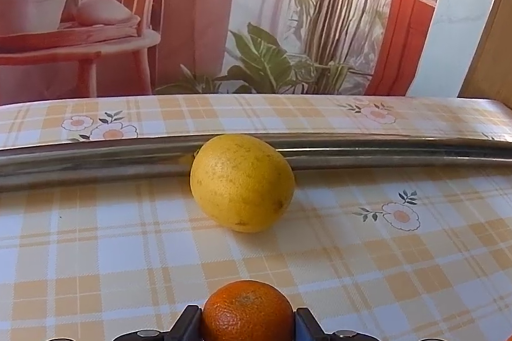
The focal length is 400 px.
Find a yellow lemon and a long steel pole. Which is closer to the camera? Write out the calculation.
Yellow lemon: at (242, 182), depth: about 21.3 cm
Long steel pole: at (48, 174), depth: about 23.6 cm
Comparison: 21.3 < 23.6
Closer to the camera: yellow lemon
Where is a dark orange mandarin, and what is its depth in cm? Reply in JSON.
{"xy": [247, 319], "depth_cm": 12.9}
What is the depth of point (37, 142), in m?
0.28
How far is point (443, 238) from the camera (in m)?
0.27
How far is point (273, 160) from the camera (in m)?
0.22
